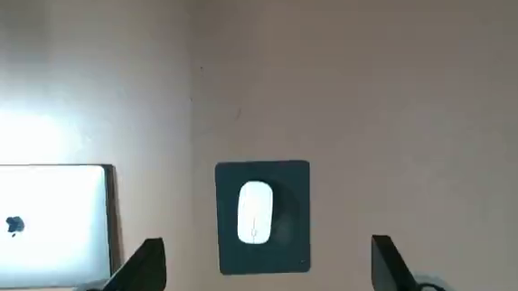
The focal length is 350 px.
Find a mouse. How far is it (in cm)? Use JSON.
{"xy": [254, 211], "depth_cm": 59.7}
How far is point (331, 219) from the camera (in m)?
0.621
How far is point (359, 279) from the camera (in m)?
0.634
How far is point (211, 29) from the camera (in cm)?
58.0
